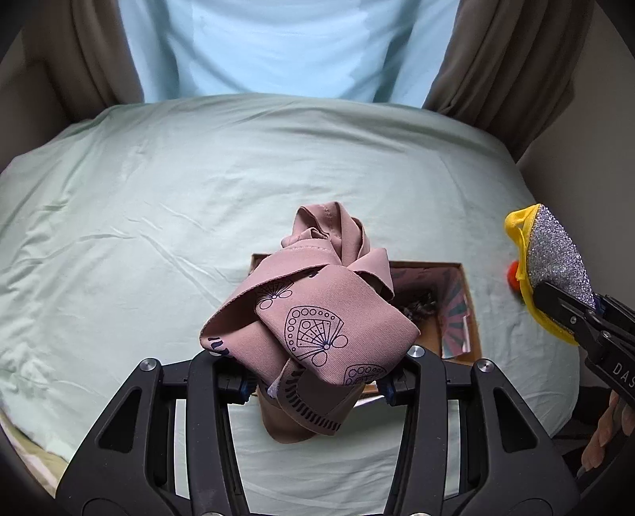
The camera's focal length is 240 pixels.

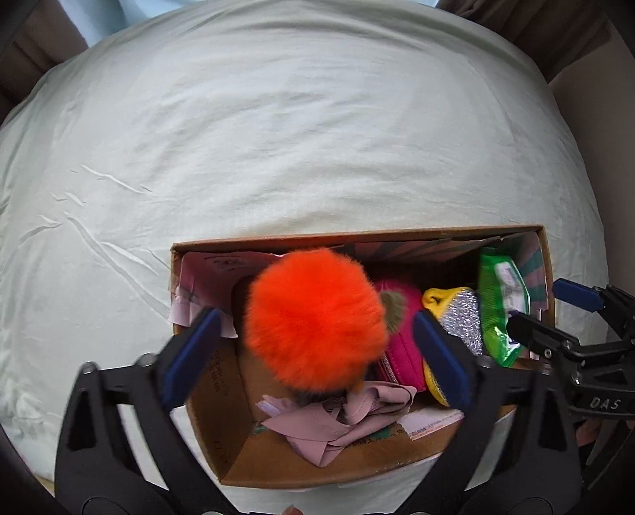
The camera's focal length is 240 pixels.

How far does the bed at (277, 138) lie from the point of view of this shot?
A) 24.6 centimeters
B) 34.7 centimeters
A) 24.6 centimeters
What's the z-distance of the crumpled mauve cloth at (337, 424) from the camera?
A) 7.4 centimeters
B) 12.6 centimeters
B) 12.6 centimeters
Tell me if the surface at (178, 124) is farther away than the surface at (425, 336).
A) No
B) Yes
B) Yes
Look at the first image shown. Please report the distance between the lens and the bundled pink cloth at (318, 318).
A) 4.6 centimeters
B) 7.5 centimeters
B) 7.5 centimeters
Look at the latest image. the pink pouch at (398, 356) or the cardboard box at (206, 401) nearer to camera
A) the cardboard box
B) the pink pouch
A) the cardboard box
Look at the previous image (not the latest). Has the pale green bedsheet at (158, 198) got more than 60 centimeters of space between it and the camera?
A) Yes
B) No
B) No
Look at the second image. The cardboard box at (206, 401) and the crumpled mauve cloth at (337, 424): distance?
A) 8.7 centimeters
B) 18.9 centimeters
A) 8.7 centimeters
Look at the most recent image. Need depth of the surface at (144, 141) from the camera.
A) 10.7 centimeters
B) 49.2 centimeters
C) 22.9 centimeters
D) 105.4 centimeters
C) 22.9 centimeters
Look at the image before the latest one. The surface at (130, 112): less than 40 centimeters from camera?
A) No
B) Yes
A) No
